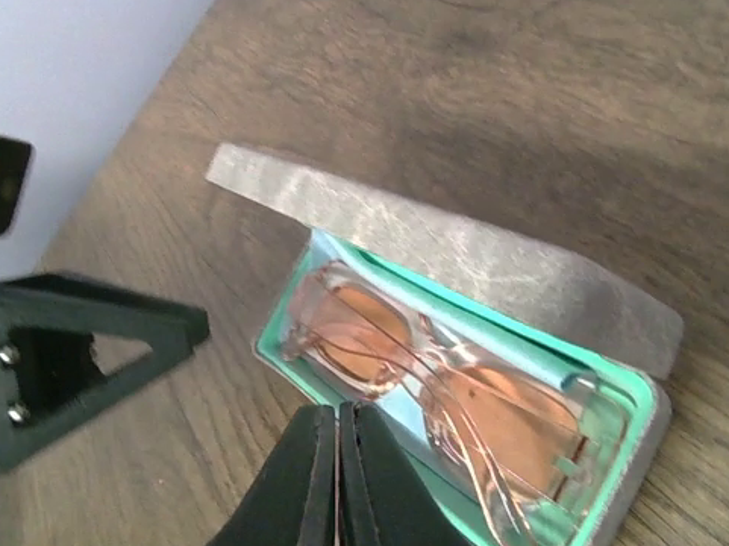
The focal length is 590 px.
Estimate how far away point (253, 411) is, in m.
0.277
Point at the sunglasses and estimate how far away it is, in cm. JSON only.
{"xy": [450, 385], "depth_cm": 20.8}
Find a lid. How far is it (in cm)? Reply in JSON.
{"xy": [450, 249], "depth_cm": 13.4}
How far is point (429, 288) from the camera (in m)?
0.215
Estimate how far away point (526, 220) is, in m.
0.221
